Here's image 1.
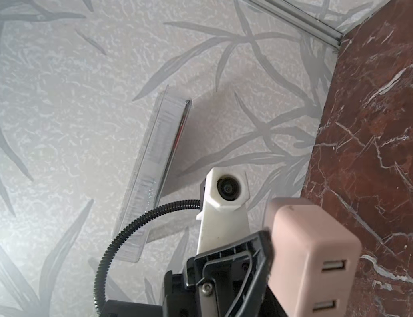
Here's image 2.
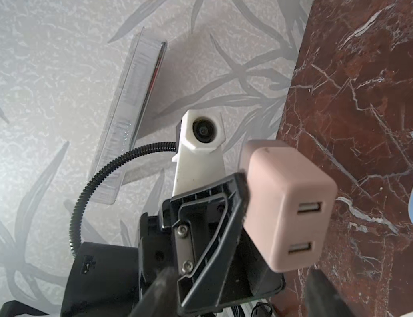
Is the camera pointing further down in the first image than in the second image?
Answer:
no
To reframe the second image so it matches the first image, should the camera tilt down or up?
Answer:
up
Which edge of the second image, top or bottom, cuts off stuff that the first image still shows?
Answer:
top
